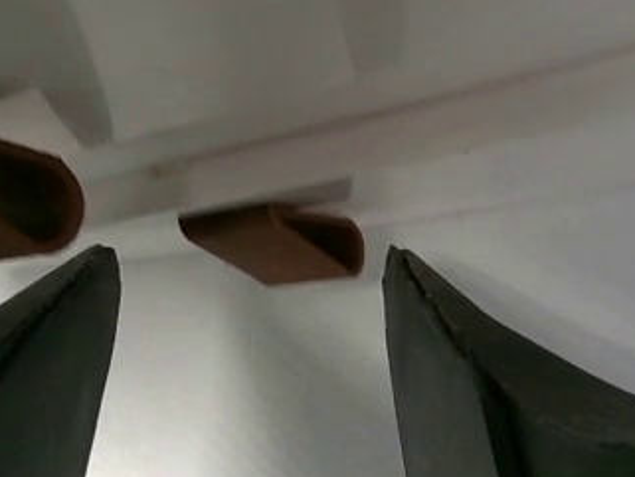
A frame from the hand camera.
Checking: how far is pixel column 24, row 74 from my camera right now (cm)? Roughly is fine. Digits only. 7
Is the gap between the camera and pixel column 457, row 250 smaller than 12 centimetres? no
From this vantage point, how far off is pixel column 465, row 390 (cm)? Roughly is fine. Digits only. 9
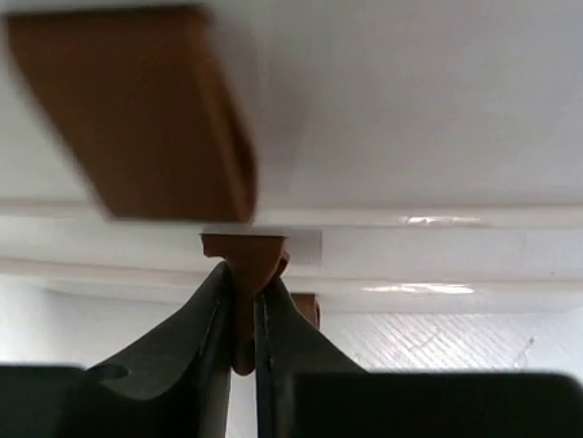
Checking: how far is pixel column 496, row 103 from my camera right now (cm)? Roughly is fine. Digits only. 8
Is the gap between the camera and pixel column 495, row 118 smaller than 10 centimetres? yes
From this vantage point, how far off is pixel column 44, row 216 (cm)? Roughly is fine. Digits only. 13
